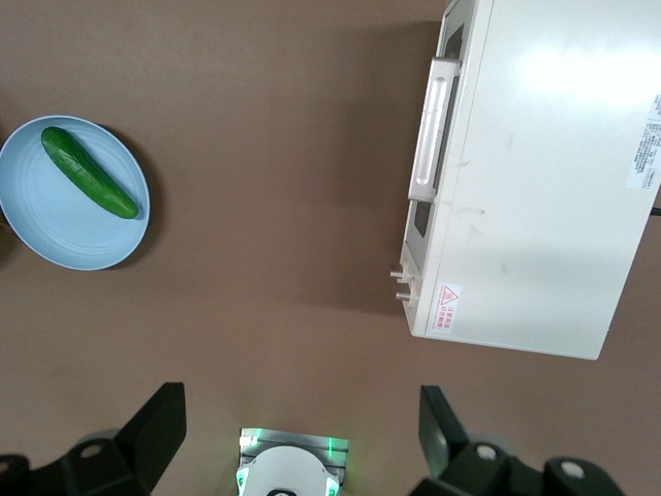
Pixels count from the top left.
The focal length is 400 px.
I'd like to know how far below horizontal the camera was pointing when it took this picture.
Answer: 74°
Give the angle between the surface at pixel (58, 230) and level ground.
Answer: 8°
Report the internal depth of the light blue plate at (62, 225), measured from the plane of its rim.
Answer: 2.0 cm
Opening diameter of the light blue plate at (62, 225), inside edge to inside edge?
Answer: 20.9 cm
